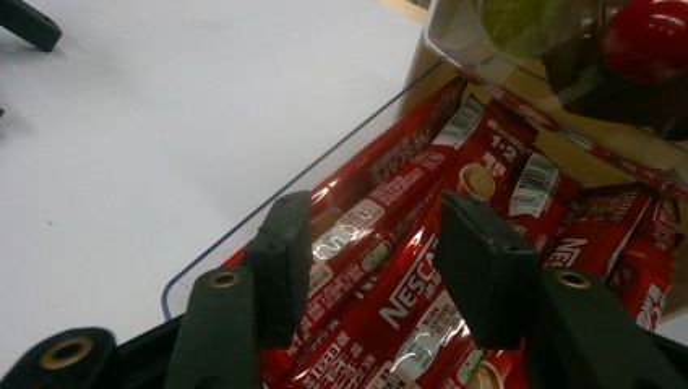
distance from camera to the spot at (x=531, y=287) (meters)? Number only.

0.069

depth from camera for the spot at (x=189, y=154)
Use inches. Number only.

8.6

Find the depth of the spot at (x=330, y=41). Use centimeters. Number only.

33.0

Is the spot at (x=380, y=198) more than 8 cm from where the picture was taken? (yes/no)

yes

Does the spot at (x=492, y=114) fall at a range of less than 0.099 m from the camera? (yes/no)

no

